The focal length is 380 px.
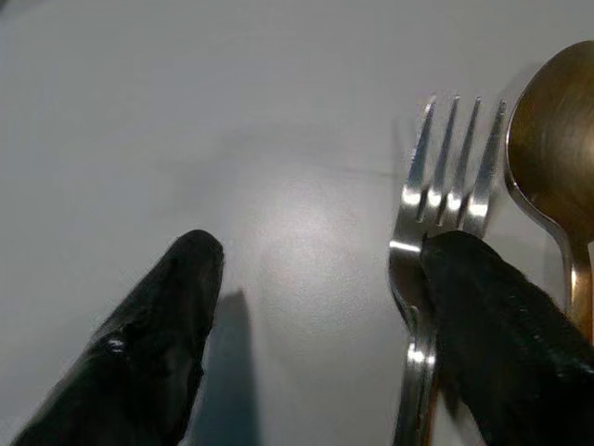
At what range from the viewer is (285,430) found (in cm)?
9.7

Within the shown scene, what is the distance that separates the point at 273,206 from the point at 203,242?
37 millimetres

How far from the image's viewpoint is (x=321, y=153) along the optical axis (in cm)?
13.0

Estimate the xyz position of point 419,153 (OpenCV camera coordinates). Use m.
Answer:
(0.037, -0.020, 0.114)

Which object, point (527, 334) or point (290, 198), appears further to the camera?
point (290, 198)

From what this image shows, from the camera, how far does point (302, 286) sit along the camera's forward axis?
0.114 metres

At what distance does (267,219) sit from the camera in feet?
0.409

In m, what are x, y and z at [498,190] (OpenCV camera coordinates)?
(0.061, -0.009, 0.114)

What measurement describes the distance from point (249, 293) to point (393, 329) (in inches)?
1.72

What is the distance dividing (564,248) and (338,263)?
2.50 inches

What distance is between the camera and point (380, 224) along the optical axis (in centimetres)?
11.8

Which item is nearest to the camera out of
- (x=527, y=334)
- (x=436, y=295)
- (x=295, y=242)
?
(x=527, y=334)

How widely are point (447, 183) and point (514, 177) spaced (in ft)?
0.067

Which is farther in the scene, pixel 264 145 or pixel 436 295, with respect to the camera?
pixel 264 145

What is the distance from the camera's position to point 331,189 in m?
0.125

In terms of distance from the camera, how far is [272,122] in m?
0.137

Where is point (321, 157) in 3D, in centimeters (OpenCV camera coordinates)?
(0.8, -2.2, 13.0)

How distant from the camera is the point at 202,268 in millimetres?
86

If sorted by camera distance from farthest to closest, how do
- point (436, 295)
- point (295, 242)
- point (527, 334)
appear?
1. point (295, 242)
2. point (436, 295)
3. point (527, 334)

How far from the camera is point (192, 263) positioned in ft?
0.277

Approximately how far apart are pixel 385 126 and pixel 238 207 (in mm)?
58

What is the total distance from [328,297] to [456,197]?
0.154 ft

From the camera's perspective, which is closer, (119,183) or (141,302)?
(141,302)
